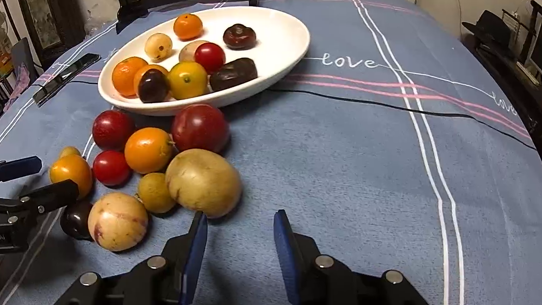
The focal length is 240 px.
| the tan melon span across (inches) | 2 |
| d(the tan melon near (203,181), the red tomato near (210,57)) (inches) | 5 |
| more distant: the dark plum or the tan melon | dark plum |
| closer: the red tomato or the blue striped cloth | blue striped cloth |
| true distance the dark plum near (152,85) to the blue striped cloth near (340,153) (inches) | 6 |
